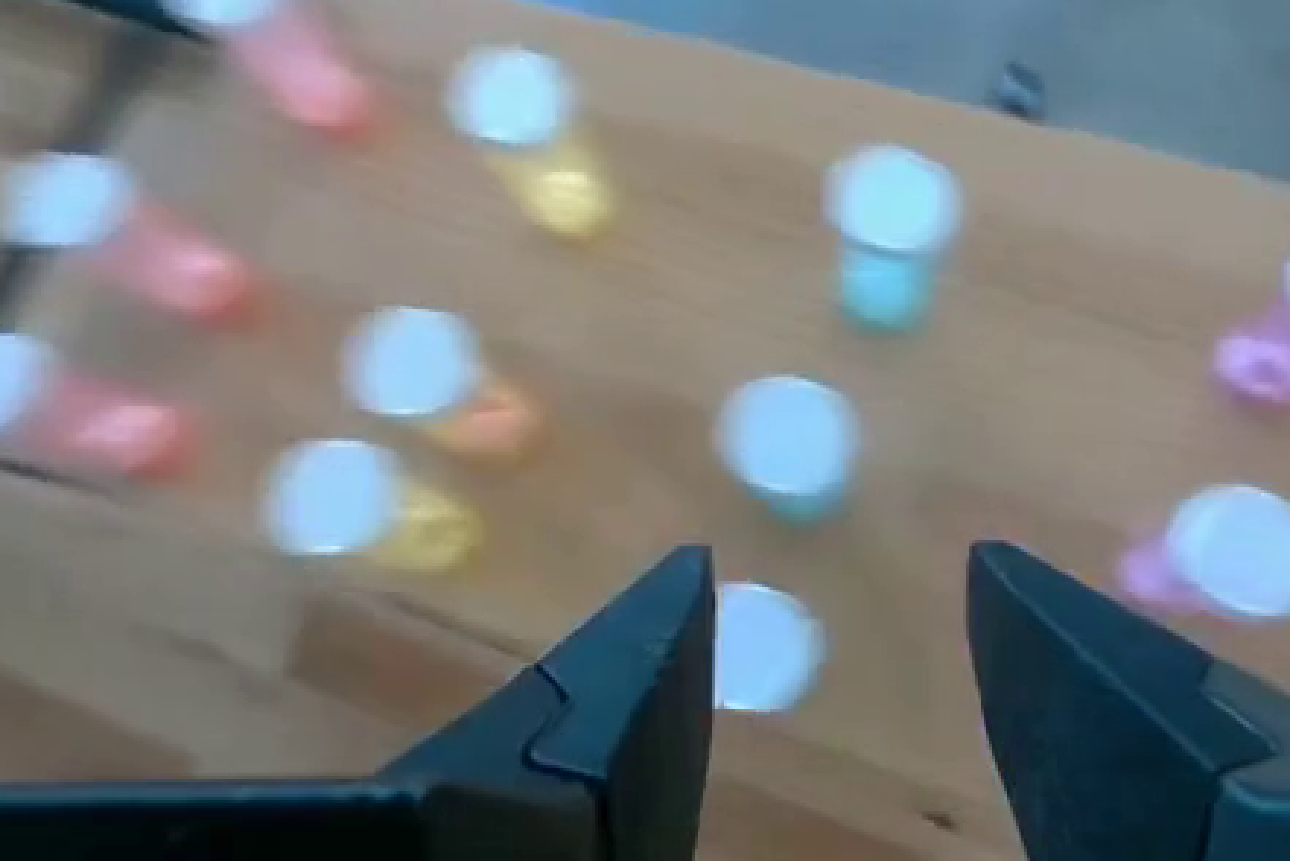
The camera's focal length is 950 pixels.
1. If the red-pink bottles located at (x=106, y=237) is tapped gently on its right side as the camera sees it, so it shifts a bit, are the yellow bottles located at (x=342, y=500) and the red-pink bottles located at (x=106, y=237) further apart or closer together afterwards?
further apart
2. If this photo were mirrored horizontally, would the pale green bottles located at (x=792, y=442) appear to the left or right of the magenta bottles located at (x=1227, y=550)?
right
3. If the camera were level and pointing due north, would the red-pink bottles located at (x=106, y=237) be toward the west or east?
west
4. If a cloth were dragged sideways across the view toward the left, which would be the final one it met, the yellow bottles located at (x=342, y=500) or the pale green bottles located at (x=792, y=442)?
the yellow bottles
